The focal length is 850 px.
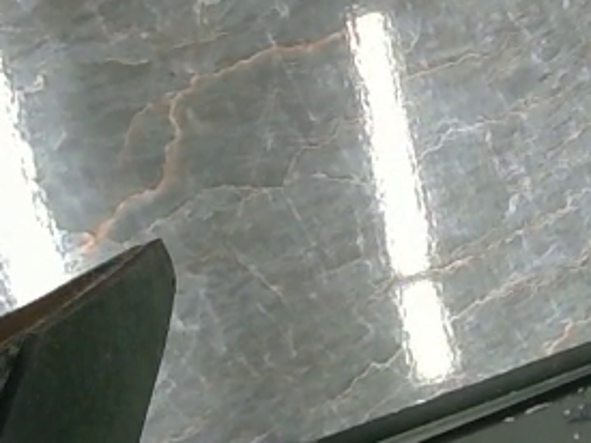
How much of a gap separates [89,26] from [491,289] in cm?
21.9

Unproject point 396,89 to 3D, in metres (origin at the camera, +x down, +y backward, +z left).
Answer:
(-0.059, -0.374, -0.046)

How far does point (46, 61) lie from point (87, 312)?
24.3 cm

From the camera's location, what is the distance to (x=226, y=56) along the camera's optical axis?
35.5 centimetres

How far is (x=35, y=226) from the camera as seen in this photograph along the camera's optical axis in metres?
0.355

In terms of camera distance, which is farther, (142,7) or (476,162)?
(476,162)

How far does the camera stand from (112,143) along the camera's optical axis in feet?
1.158

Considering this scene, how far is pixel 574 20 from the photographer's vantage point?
1.266 ft

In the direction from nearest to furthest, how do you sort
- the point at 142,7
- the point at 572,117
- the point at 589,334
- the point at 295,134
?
the point at 142,7, the point at 295,134, the point at 572,117, the point at 589,334

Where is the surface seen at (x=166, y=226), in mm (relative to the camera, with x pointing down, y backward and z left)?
(2, -366, 53)

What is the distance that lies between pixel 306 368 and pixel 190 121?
0.126 metres

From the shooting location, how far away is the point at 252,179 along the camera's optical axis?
370 mm

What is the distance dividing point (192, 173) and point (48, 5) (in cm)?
8.6

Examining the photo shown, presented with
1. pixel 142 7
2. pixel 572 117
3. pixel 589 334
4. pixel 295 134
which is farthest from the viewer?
pixel 589 334

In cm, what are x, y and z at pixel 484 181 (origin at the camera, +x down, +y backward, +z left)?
(-1.9, -39.5, -9.0)

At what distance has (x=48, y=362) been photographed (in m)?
0.108

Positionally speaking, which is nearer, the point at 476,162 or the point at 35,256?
the point at 35,256

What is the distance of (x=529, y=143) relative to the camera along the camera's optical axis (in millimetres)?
396

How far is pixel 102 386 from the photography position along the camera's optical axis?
12.5 cm

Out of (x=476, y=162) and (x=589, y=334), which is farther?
(x=589, y=334)

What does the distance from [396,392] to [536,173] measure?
12.6cm

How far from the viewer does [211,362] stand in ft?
1.266

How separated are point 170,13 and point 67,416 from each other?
0.256 meters
